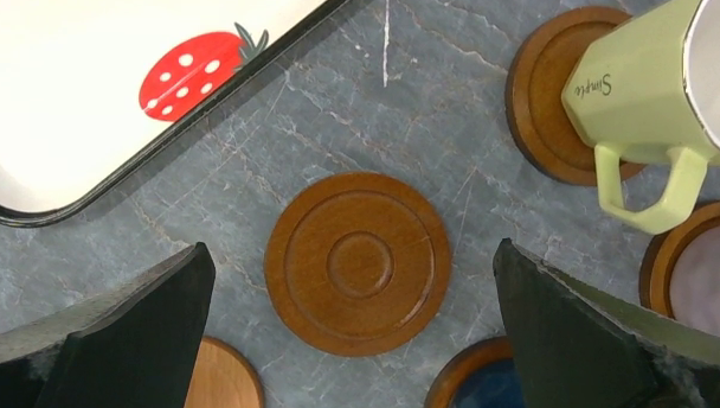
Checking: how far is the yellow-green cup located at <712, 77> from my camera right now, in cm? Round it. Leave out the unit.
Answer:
27
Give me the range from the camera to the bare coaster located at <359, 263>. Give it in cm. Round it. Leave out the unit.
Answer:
30
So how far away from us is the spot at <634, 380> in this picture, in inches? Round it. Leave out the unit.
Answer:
3
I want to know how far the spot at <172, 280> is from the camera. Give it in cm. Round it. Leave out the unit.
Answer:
12
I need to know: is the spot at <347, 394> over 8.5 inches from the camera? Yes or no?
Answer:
Yes
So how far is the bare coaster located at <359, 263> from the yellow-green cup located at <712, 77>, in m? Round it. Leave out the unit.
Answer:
0.22
